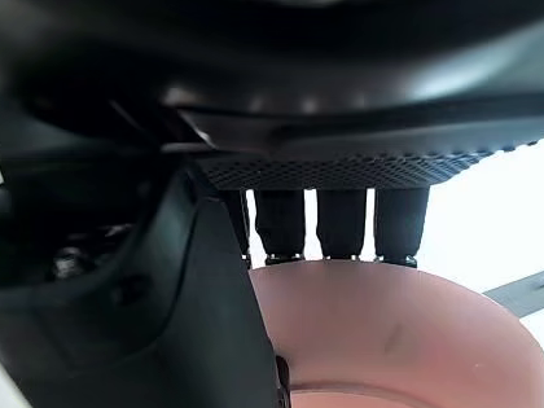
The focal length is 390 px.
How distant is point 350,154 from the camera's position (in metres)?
0.061

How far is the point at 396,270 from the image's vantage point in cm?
11.8

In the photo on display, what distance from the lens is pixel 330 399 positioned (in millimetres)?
118

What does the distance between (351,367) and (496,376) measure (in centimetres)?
4.6

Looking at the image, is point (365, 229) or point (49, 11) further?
point (365, 229)

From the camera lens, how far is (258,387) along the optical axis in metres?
0.071

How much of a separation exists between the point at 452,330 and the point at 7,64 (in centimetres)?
11.7

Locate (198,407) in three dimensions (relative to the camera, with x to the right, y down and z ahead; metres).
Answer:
(-0.011, 0.030, 0.057)

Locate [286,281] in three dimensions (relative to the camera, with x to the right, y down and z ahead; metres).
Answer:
(0.005, 0.024, 0.120)

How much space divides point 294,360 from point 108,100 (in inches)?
3.43

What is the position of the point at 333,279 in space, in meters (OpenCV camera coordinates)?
(0.019, 0.024, 0.119)

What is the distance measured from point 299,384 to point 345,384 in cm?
1.3

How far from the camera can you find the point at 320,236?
13.0 cm

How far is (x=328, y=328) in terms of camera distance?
0.112 metres

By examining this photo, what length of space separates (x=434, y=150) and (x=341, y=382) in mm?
78

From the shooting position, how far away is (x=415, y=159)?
7.4 centimetres

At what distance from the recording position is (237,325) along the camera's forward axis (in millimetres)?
65

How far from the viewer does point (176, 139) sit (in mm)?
56

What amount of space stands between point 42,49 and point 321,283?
0.298 feet

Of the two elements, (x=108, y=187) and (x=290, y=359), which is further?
(x=290, y=359)
